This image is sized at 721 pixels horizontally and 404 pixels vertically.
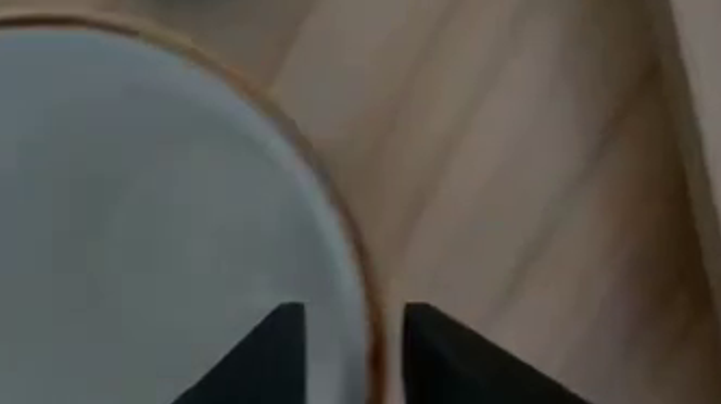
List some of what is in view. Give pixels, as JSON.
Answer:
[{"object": "white-lined mug", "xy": [38, 259]}]

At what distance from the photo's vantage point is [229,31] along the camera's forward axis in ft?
0.65

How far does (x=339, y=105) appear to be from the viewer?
0.20 metres

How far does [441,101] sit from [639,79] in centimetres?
5.4

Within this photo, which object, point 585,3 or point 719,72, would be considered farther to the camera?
point 585,3

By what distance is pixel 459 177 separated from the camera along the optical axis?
201 millimetres

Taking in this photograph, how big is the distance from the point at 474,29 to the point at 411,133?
0.03 m

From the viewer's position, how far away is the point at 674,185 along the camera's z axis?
20.1 centimetres

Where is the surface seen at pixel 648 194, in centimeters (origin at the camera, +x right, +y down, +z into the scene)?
(7.9, -0.2, 20.2)

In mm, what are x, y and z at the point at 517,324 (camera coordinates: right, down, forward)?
(44, 35, 202)

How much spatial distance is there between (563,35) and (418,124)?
46 mm

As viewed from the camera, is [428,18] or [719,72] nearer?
[719,72]

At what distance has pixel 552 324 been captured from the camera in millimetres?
202

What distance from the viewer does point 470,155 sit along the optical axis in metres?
0.20

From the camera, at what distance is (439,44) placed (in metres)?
0.20

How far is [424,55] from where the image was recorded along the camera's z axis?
0.20 meters
